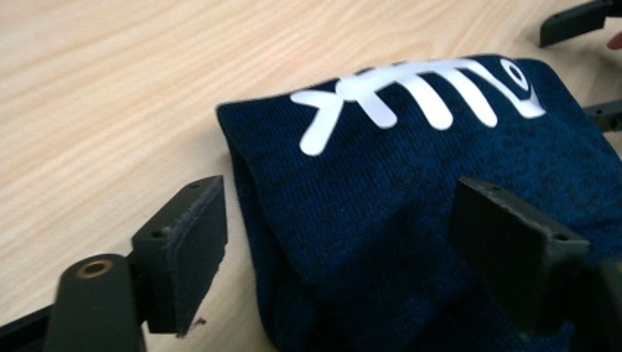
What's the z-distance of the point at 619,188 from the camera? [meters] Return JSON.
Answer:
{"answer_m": 0.143}
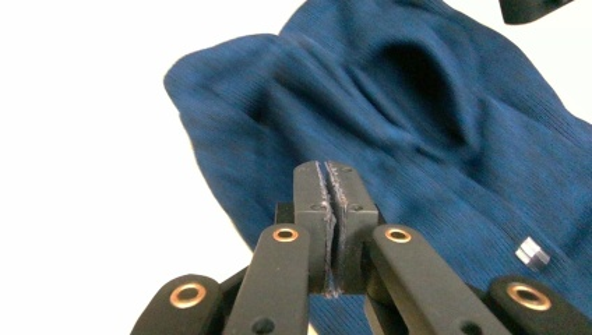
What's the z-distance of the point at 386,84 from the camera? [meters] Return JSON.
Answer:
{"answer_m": 0.199}
